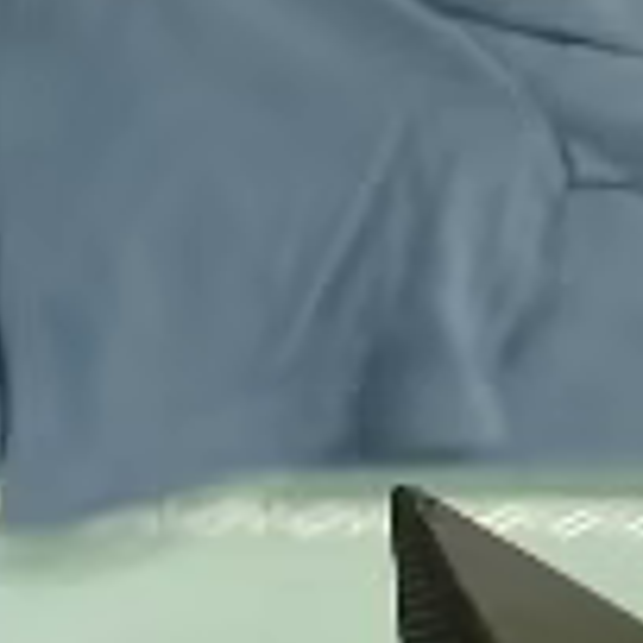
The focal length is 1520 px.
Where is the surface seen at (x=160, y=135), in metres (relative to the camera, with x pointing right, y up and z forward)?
(-0.041, 0.048, 0.388)

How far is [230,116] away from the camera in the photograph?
40.1 cm

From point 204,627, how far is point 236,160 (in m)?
0.125

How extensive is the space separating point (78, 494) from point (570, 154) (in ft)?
0.644

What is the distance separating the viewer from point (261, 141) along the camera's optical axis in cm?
40.8

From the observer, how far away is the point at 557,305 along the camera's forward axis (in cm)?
48.0

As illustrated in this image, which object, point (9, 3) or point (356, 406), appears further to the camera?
point (356, 406)

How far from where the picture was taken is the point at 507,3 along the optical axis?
459mm

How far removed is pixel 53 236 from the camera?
14.59 inches

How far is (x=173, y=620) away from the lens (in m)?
0.398

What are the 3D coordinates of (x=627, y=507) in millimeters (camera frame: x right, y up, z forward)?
(100, -61, 504)

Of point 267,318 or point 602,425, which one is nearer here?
point 267,318

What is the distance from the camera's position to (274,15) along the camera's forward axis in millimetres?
408

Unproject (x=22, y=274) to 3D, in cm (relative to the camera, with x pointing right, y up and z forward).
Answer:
(-7.3, 1.2, 36.6)

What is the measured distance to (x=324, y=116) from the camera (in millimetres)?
420

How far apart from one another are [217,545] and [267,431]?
0.034 m

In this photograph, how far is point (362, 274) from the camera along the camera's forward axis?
1.415 ft

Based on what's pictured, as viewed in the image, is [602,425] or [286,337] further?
[602,425]

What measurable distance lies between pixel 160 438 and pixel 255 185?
0.072 meters

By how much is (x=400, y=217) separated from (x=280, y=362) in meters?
0.058

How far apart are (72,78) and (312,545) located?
14.7 cm
